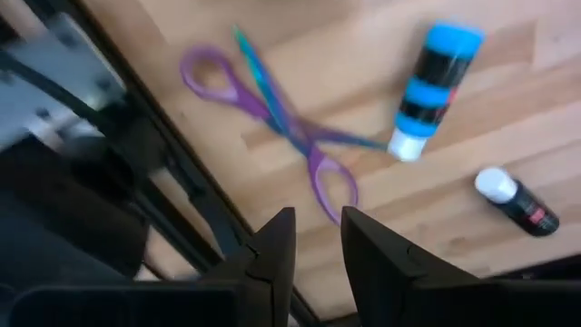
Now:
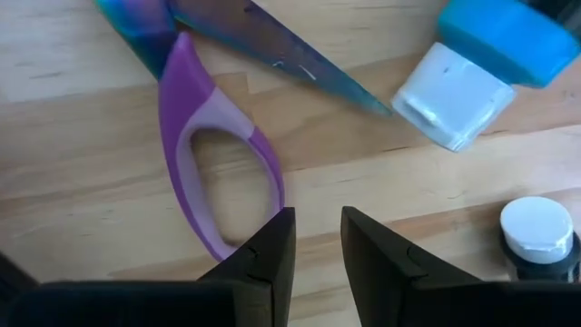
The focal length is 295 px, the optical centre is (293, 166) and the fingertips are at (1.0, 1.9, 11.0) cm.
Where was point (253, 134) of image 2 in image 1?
[339, 168]
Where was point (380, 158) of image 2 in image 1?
[392, 166]
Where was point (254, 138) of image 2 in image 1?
[341, 169]
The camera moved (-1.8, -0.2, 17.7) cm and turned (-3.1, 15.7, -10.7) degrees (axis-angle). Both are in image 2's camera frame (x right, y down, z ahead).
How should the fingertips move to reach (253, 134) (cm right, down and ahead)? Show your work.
Match in image 1: (339, 168)
Lens distortion: small
With the camera's turn undone = (339, 168) rotated by (3.1, -15.7, 10.7) degrees = (258, 153)
Disparity in y = 153 - 134 = 19 px
Pixels from centre = 153 - 166 = -13 px
Depth = (focal length × move down - pixels from centre × move ahead) / disparity = (295 × (-0.2) - (-13) × 17.7) / 19 = (-59 - (-230.1)) / 19 = 171.1 / 19 = 9.0 cm
Right of the camera = (x - centre x) × depth / focal length = (253 - 293) × 9.0 / 295 = -1.2 cm
Down from the camera = (y - centre y) × depth / focal length = (134 - 166) × 9.0 / 295 = -1.0 cm
Offset = (right, down, depth) - fingertips = (-1.2, -1.0, 9.0) - (1.0, 1.9, 11.0) = (-2.2, -2.9, -2.0) cm
Is that point where the fingertips would close? no
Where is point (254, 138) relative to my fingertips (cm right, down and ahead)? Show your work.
Match in image 1: (341, 169)
Lens distortion: small
With the camera's turn undone = (341, 169) rotated by (3.1, -15.7, 10.7) degrees = (260, 154)
Disparity in y = 154 - 138 = 16 px
Pixels from centre = 154 - 166 = -12 px
Depth = (focal length × move down - pixels from centre × move ahead) / disparity = (295 × (-0.2) - (-12) × 17.7) / 16 = (-59 - (-212.4)) / 16 = 153.4 / 16 = 9.6 cm
Right of the camera = (x - centre x) × depth / focal length = (254 - 293) × 9.6 / 295 = -1.3 cm
Down from the camera = (y - centre y) × depth / focal length = (138 - 166) × 9.6 / 295 = -0.9 cm
Offset = (right, down, depth) - fingertips = (-1.3, -0.9, 9.6) - (1.0, 1.9, 11.0) = (-2.3, -2.8, -1.4) cm
Is that point where the fingertips would close? no
